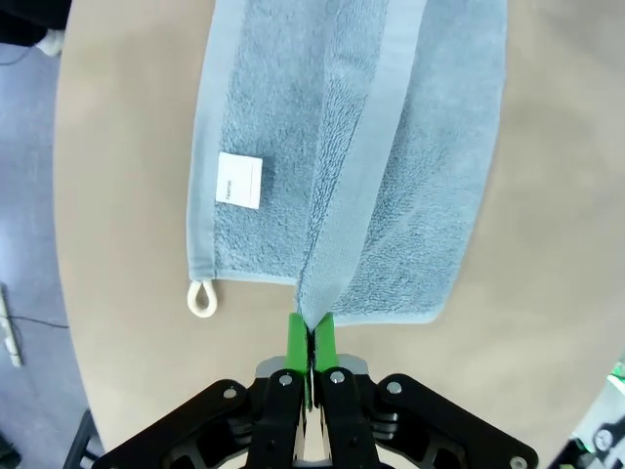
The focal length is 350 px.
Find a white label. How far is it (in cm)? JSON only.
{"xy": [241, 180], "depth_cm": 22.1}
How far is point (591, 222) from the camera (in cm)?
23.5
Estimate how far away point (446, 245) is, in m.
0.239
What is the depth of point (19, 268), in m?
1.212
